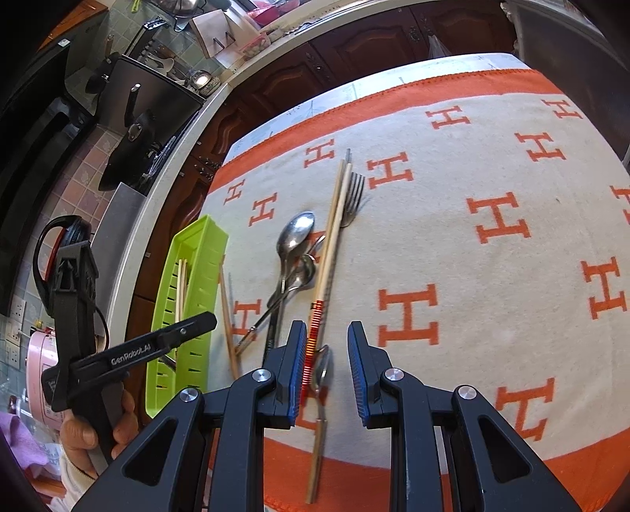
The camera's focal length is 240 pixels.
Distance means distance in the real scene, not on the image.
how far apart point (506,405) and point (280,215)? About 300 millimetres.
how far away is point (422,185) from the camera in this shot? About 204 millimetres.
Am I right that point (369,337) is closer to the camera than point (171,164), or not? Yes.
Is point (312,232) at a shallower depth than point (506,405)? No.
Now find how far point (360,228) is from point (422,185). About 73 millimetres.
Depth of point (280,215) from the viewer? About 291 millimetres.
